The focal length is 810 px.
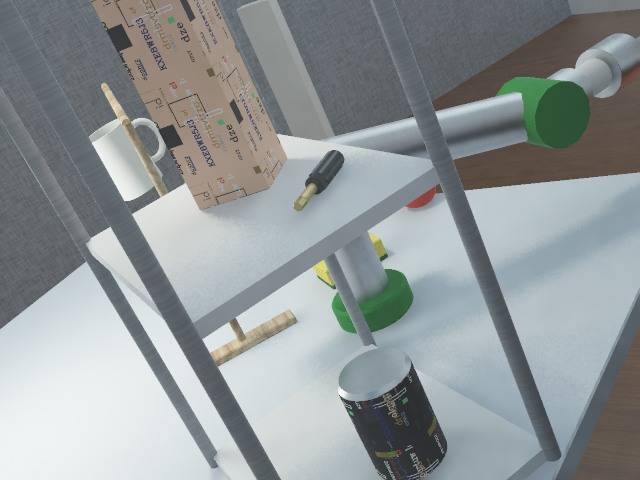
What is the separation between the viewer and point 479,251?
25.20 inches

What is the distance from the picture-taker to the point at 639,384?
6.071ft

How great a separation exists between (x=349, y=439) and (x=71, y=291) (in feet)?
3.20

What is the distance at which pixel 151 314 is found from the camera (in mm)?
1385

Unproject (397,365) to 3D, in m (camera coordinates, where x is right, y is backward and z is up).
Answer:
(0.070, -0.733, -0.114)

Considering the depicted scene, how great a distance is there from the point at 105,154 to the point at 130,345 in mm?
331

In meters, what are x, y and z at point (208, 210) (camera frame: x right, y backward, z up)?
(-0.102, -0.742, 0.027)

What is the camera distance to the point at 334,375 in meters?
0.97

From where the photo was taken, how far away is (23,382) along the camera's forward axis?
135.3 centimetres

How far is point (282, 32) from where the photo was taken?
3.51 meters

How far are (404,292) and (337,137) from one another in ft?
0.73

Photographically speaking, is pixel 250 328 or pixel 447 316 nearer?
pixel 447 316

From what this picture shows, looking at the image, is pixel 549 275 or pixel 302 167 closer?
pixel 302 167

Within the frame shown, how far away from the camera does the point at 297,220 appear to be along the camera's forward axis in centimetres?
63.1

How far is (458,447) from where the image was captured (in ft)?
2.53

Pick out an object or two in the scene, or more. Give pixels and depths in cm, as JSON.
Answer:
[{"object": "can", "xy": [392, 414], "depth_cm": 72.0}, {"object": "screwdriver", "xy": [320, 177], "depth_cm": 65.6}]

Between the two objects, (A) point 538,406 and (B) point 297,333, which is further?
(B) point 297,333

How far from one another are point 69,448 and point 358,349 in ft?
1.41
